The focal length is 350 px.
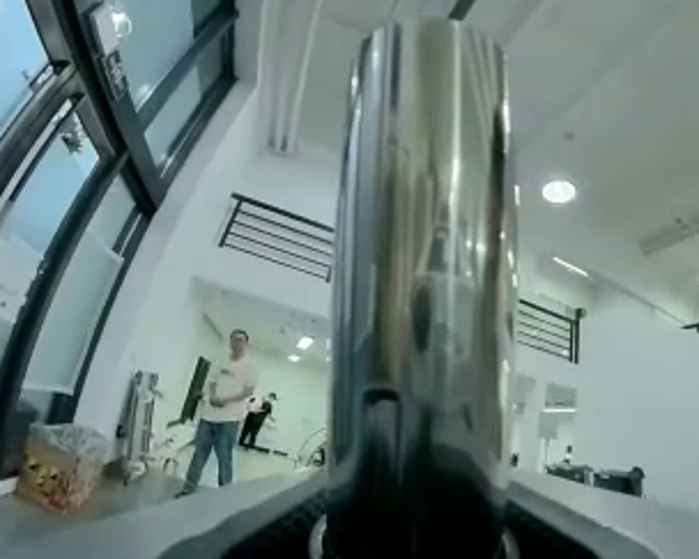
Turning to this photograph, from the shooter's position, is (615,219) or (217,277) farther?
(615,219)

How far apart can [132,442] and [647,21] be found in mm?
8699

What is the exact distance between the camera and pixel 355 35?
4.565 metres

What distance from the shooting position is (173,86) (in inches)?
112.99

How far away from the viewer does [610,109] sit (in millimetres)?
4834

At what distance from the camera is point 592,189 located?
6.421 m

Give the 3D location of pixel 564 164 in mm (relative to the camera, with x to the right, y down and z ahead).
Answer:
(4346, -2460, 6183)

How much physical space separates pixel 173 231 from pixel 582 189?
7680 millimetres

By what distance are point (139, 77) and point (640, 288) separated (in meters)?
10.558

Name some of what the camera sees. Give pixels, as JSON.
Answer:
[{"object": "tube", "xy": [424, 295]}]

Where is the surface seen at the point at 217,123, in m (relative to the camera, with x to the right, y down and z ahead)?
(-1.658, -1.923, 4.098)

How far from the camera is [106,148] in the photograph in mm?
2361

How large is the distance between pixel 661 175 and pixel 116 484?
32.821ft

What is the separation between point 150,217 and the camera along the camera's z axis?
346.9 centimetres

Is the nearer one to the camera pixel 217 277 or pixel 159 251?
pixel 159 251

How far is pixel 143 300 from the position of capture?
3230mm

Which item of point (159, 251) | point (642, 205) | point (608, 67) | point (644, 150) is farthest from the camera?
point (642, 205)

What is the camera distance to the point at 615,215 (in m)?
6.765
